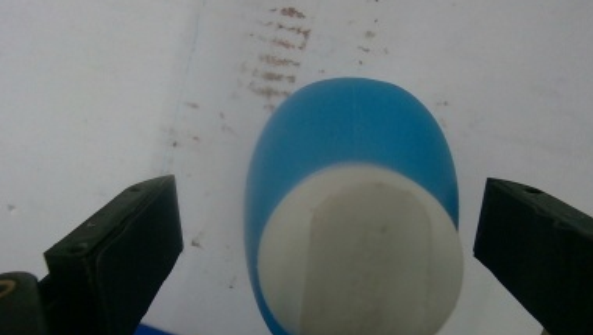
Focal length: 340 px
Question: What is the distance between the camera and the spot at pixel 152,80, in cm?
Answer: Depth: 24.6 cm.

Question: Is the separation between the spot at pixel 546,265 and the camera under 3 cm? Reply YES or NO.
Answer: NO

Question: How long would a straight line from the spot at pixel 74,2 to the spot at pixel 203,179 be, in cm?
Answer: Around 16.1 cm.

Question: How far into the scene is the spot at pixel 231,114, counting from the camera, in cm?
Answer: Somewhere near 24.4 cm.

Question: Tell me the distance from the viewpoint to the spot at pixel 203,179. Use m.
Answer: Estimated at 0.251 m.

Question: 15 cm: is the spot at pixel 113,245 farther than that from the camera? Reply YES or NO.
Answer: NO

